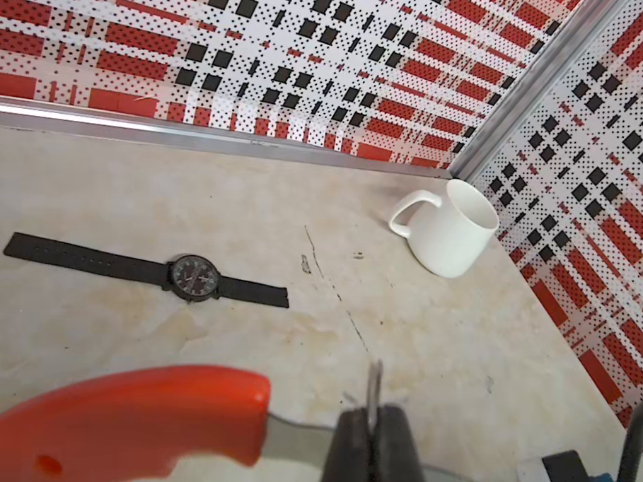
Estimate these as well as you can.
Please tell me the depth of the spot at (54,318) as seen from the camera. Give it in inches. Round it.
~14 in.
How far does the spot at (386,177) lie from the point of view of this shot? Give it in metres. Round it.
~0.68 m.
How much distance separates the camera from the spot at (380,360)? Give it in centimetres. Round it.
~48 cm.
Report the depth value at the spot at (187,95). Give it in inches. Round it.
~22 in.
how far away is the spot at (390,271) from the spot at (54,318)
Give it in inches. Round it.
~13 in.
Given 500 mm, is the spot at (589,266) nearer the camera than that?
No.
